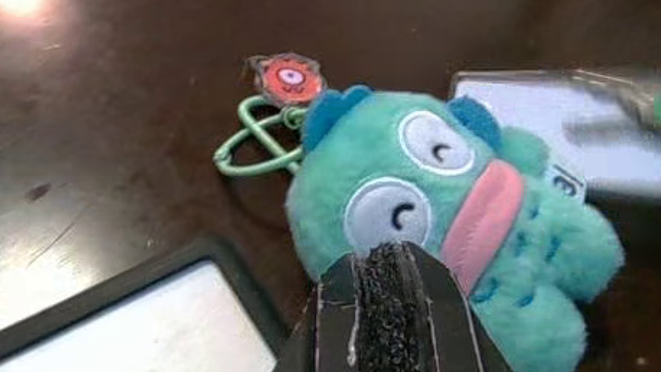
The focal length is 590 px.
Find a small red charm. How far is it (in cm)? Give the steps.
Location: (289, 80)
Edges: (255, 83), (321, 76)
Apparent span = √((321 − 255)² + (83 − 76)²) = 66 px
Real span ≈ 2.6 cm
Depth = focal length × real span / apparent span = 590 × 2.6 / 66 = 23.2 cm
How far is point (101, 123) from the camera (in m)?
0.194
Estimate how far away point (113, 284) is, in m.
0.159
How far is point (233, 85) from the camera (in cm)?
21.5
